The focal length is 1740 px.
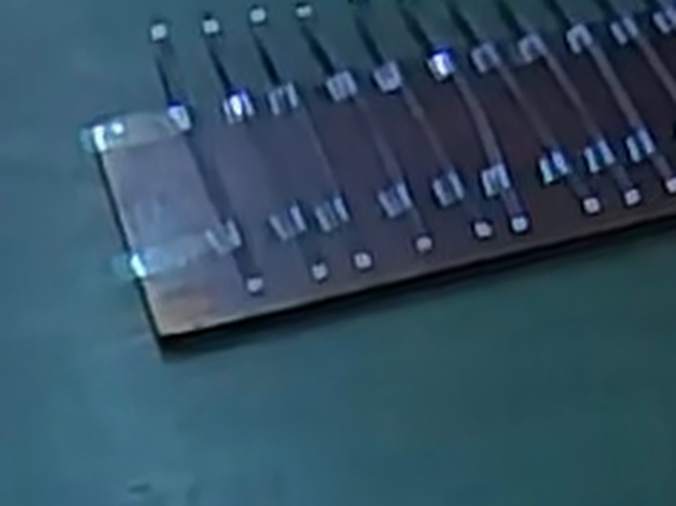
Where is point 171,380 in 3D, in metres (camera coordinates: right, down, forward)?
(-0.033, 0.025, 0.349)

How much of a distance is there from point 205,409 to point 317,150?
0.236 ft

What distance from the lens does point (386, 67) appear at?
0.40m

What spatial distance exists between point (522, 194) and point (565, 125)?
2.4 cm

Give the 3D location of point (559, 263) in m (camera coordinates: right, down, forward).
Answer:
(0.047, 0.002, 0.366)

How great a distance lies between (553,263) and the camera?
1.203 feet

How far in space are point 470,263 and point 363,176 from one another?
3.3 centimetres

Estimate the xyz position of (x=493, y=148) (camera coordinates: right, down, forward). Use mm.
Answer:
(34, -23, 383)

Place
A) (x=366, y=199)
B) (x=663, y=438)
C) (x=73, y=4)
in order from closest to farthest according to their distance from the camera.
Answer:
(x=663, y=438) → (x=366, y=199) → (x=73, y=4)

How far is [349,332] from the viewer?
14.02 inches

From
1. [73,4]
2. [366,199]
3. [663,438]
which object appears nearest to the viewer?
[663,438]

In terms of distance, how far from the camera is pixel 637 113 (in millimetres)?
390

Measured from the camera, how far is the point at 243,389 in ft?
1.14

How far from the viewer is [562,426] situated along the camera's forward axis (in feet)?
1.12

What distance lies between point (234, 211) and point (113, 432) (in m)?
0.06

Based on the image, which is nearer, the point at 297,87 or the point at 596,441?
the point at 596,441

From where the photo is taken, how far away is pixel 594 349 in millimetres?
353

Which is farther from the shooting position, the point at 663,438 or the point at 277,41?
the point at 277,41

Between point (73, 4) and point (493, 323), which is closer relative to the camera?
point (493, 323)

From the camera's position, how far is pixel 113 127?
1.275 feet

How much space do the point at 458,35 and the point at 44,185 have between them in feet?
0.33

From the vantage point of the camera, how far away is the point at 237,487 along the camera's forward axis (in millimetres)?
332

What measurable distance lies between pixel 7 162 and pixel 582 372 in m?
0.13
